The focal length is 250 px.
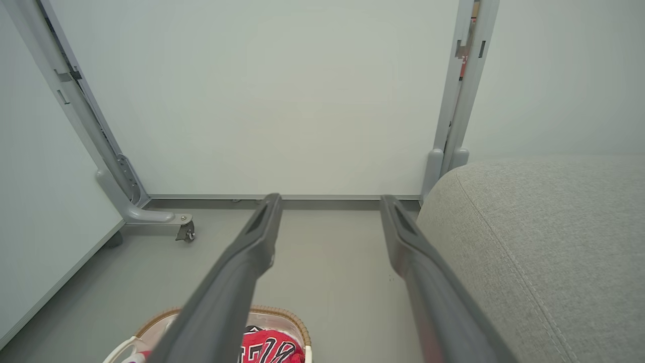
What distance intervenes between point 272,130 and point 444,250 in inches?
20.41

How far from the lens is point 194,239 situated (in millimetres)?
771

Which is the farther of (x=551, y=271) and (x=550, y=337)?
(x=551, y=271)

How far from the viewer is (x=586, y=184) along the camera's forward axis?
30.7cm

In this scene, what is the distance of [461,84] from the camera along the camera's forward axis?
0.594 m

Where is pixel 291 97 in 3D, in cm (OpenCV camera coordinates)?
(-7.9, -21.3, 63.7)

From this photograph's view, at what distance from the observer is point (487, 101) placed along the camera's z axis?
0.602m

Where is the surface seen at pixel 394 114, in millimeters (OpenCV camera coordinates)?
(189, -170, 638)

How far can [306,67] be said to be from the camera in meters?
0.595

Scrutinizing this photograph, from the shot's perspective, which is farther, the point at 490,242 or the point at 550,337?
the point at 490,242

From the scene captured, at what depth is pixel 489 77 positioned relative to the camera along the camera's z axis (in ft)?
1.879

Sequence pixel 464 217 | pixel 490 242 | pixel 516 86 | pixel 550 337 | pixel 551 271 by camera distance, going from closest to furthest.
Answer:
pixel 550 337
pixel 551 271
pixel 490 242
pixel 464 217
pixel 516 86

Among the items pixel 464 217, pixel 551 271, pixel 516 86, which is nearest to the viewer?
pixel 551 271

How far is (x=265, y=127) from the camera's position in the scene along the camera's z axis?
68.5cm

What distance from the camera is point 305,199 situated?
0.808m

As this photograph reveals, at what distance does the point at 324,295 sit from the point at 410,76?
56.2cm

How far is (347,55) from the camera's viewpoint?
1.884ft

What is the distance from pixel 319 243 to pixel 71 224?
63.7 cm

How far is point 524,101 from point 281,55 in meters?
0.601

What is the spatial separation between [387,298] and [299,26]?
65.2cm

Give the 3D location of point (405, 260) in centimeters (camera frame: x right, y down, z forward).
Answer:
(2.8, 2.7, 8.2)

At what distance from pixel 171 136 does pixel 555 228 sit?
859 millimetres
